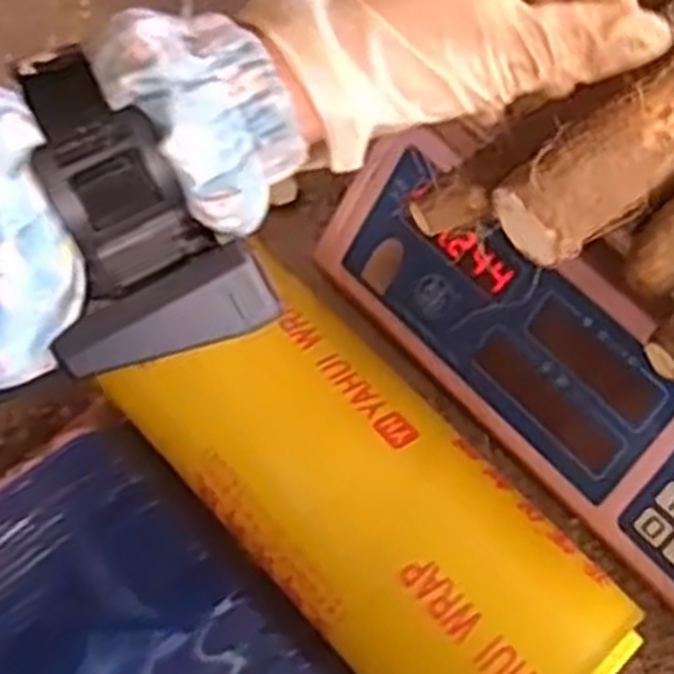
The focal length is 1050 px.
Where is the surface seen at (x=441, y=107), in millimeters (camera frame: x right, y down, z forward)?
(34, -75, 337)

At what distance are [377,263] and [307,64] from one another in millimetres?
218

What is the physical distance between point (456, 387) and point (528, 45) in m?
0.215

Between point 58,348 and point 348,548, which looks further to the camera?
point 348,548

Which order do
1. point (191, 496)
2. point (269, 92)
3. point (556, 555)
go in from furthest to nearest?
point (191, 496), point (556, 555), point (269, 92)

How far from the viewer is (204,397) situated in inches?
18.23

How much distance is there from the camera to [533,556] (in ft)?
1.368

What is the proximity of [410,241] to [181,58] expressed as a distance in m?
0.230

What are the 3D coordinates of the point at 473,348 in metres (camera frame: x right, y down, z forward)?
(0.066, 0.005, 0.502)

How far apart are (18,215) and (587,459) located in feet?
0.937

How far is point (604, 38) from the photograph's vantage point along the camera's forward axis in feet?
1.129

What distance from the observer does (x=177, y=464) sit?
1.535 feet

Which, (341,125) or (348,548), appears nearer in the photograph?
(341,125)

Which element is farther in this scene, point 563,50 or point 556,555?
point 556,555

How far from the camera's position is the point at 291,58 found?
1.051ft

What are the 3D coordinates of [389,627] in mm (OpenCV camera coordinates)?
(21, 113, 413)

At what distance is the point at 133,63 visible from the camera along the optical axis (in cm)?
30.3

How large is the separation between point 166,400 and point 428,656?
15.9 cm

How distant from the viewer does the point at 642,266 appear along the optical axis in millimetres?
386

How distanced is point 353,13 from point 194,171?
0.071 meters

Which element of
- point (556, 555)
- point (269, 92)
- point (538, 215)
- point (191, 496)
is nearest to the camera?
point (269, 92)

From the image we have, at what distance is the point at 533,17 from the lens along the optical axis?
0.337 metres

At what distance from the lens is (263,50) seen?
0.313 metres
